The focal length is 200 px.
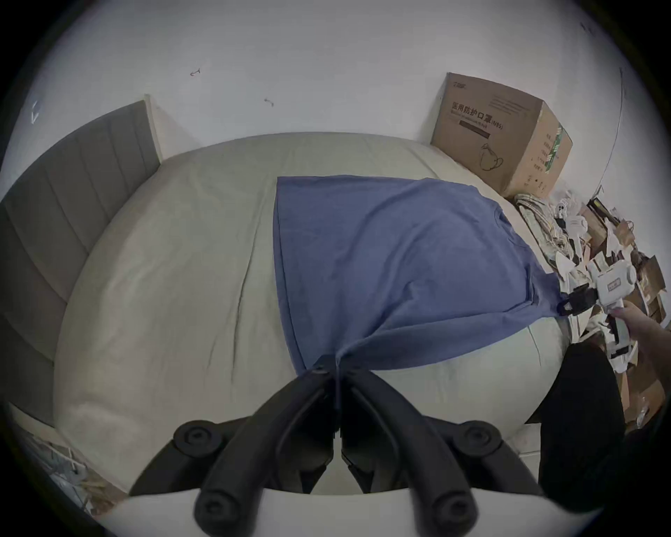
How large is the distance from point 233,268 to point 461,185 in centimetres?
65.0

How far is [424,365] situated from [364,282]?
0.14m

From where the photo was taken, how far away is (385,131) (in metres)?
0.88

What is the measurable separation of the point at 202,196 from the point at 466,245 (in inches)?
23.76

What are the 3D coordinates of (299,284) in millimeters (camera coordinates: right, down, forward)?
(-49, 20, 261)

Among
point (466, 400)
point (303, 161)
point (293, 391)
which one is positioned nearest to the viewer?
point (293, 391)

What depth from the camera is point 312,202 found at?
0.39 meters

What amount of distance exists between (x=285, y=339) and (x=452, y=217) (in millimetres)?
415

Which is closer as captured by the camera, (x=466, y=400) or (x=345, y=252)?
(x=466, y=400)

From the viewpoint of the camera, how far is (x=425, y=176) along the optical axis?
55.2 cm

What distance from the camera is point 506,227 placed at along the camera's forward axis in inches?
15.54

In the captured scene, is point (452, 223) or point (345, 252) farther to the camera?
point (452, 223)

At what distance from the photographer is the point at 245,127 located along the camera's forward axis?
0.72 metres

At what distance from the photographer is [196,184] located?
441mm

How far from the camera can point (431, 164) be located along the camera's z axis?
65.7 centimetres

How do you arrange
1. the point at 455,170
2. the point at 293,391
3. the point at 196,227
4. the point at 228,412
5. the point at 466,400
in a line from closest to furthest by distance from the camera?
the point at 293,391 → the point at 228,412 → the point at 466,400 → the point at 196,227 → the point at 455,170

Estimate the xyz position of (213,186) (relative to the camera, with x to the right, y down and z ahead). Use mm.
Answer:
(-322, -217, 428)

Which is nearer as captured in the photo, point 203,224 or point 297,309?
point 297,309

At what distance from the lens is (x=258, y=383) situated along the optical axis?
179 millimetres

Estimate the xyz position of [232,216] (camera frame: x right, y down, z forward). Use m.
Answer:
(-0.202, -0.103, 0.347)

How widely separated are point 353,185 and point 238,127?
734 mm

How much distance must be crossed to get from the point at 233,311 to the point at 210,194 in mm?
340

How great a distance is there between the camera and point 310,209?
37.0 cm
